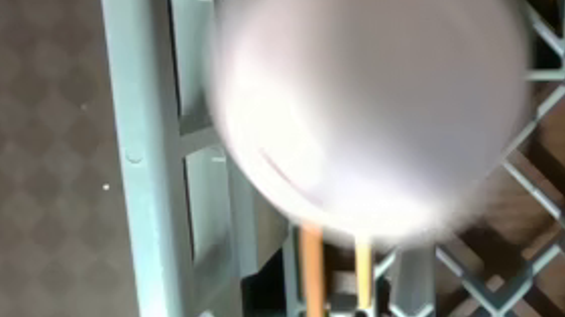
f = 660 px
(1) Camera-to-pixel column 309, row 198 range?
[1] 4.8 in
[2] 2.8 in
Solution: 1
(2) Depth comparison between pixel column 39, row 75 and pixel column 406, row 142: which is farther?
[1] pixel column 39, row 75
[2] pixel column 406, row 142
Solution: 1
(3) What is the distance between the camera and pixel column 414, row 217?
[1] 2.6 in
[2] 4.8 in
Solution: 2
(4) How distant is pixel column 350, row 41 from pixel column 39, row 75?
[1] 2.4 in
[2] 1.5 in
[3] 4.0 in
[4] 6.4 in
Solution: 4
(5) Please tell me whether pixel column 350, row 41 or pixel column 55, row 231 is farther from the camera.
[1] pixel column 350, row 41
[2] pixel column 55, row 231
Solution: 2
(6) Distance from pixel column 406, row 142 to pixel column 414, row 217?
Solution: 0.6 in
